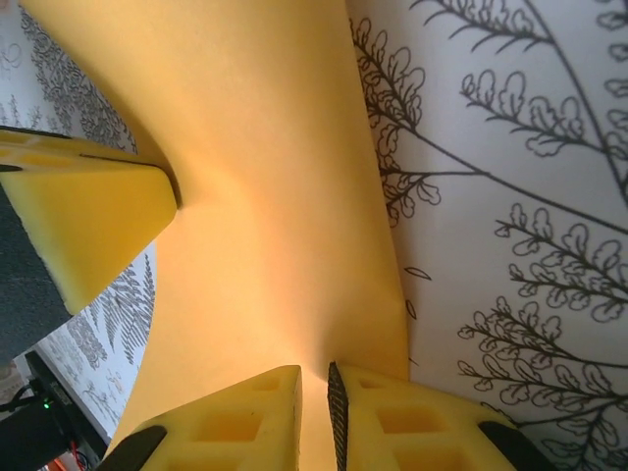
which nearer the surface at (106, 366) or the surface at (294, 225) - the surface at (294, 225)
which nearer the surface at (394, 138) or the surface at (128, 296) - the surface at (394, 138)
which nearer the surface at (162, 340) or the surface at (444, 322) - the surface at (444, 322)
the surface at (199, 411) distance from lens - 67 millimetres
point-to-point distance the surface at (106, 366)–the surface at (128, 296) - 103 millimetres
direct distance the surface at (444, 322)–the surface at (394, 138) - 33 millimetres
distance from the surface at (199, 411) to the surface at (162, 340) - 98 millimetres
